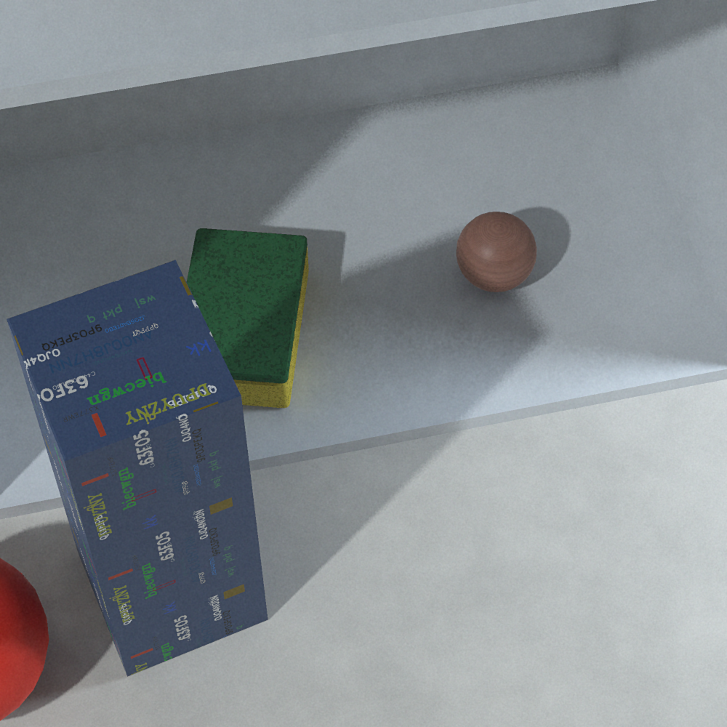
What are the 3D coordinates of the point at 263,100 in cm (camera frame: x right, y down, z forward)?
(-5.7, -14.9, 99.5)

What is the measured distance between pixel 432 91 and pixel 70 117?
21.0 cm

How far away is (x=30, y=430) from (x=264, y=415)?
4.72 inches

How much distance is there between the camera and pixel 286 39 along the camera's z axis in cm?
64.7

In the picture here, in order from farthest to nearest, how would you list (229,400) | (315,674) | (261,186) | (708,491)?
1. (261,186)
2. (708,491)
3. (315,674)
4. (229,400)

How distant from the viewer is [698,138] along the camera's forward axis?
0.917 m

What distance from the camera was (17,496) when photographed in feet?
2.873

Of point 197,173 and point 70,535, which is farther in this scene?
point 197,173

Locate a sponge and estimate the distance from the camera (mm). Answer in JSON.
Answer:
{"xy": [253, 306], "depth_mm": 902}

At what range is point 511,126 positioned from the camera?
1008mm

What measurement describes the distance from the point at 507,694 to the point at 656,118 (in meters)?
0.345

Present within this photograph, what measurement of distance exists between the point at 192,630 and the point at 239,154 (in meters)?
0.301

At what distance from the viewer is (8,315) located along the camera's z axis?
0.937 m

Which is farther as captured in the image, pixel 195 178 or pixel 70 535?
pixel 195 178

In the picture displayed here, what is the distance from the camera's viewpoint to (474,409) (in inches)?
35.52

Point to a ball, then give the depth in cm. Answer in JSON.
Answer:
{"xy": [496, 251], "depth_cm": 91.0}

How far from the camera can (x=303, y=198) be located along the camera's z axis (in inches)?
38.58

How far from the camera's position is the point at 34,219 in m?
0.973

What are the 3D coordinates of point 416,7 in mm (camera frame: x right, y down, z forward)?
(20, -133, 656)
